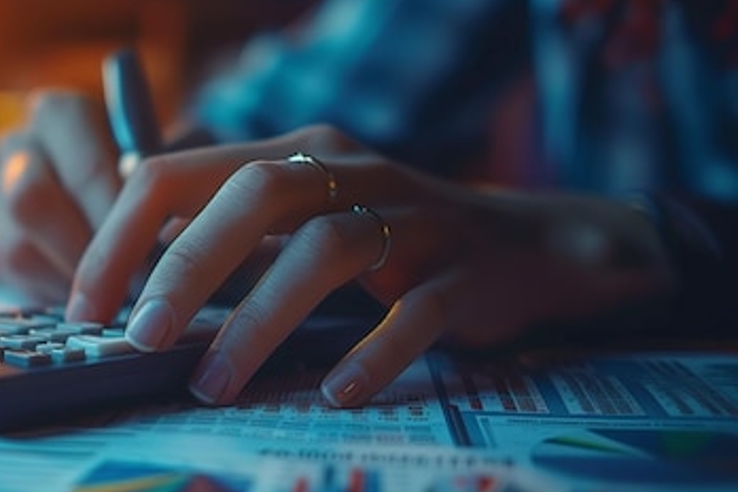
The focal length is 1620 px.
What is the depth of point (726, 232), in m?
0.543
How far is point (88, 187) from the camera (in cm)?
56.5
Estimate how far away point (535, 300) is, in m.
0.507
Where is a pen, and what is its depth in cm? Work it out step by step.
Location: (130, 109)
Edges: (121, 49), (134, 168)
Span in the image = √((134 − 121)² + (168 − 49)²) = 120 px
Actual span ≈ 4.0 cm
Distance = focal length × actual span ÷ span in the image = 1620 × 4.0 ÷ 120 = 54.0 cm
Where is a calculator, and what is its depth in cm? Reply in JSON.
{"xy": [18, 363], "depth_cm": 39.7}
